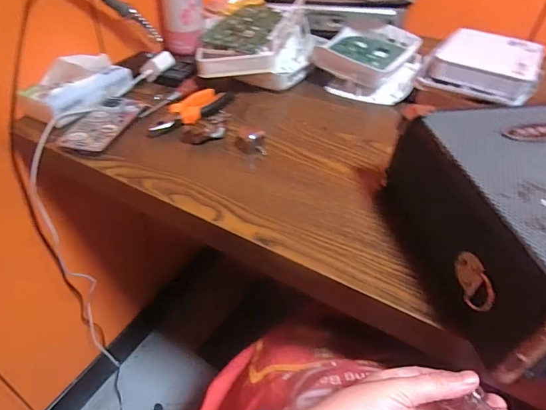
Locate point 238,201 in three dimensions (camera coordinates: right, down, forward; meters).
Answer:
(-0.041, -0.004, 0.437)

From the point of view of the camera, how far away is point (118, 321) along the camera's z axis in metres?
0.925

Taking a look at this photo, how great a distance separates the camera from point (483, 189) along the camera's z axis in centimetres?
31.6

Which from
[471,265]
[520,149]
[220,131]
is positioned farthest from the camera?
[220,131]

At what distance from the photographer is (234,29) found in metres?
0.624

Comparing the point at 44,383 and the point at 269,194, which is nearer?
the point at 269,194

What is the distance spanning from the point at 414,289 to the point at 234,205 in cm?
20.0

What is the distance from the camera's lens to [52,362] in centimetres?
83.4

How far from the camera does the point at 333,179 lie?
1.553 ft

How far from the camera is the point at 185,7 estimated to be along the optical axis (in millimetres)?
685

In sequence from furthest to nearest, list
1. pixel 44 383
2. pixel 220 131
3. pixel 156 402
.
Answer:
pixel 156 402
pixel 44 383
pixel 220 131

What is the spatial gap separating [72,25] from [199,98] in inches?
8.84

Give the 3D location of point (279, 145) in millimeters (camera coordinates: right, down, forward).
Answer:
(5, -78, 522)

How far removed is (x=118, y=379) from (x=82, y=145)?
709mm

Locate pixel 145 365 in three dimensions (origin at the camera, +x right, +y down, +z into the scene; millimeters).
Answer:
(-344, 430, 968)

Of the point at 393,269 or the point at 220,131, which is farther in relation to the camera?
the point at 220,131

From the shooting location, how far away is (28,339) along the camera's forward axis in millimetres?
777

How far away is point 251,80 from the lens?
2.072 ft

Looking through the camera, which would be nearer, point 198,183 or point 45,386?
point 198,183

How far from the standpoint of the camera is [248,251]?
41.4cm

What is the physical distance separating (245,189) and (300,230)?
0.293 ft

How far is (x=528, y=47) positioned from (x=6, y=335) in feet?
3.472

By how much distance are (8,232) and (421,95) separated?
0.757 m
